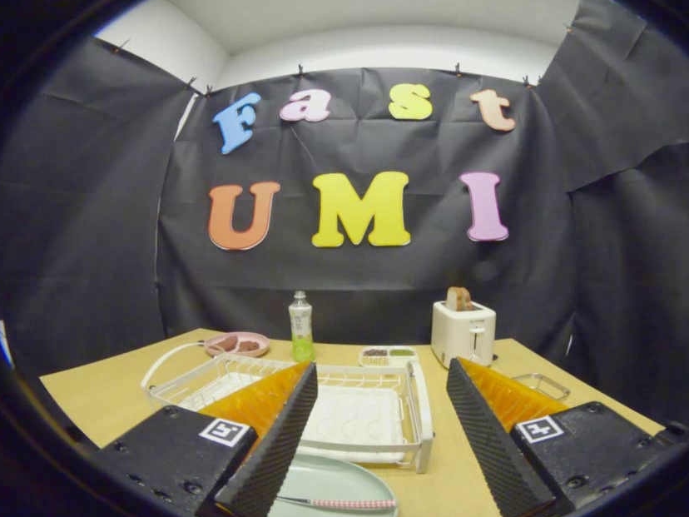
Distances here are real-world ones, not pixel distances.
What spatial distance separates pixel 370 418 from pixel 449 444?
0.469 feet

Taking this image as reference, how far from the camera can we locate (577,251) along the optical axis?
799 mm

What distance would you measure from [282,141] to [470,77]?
1.010 metres

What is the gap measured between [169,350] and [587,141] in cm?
167.9

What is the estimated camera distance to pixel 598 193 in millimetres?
618

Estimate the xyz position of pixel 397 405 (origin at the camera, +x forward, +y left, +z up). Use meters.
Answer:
(0.400, -0.083, -0.300)

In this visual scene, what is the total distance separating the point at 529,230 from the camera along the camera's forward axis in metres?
0.873

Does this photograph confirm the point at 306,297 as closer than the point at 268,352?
No

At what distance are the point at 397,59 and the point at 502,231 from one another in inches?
44.77

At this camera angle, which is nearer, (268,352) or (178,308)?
(268,352)

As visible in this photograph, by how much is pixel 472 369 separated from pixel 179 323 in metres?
1.209

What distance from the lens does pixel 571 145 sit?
0.722 m

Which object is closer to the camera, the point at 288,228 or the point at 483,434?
the point at 483,434

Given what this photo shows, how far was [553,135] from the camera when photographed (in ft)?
2.714

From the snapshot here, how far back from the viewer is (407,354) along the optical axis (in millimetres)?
691

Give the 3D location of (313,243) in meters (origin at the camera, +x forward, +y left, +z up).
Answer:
(0.971, 0.114, 0.062)

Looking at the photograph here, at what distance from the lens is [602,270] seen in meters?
0.631

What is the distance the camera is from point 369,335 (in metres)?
0.917

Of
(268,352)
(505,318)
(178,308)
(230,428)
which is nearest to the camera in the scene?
(230,428)

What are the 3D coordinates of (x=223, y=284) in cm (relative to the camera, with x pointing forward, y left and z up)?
(98.7, 48.6, -11.5)

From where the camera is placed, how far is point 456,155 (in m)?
0.927

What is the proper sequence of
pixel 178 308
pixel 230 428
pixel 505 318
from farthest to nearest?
pixel 178 308, pixel 505 318, pixel 230 428

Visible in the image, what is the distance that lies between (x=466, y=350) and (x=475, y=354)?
0.089ft
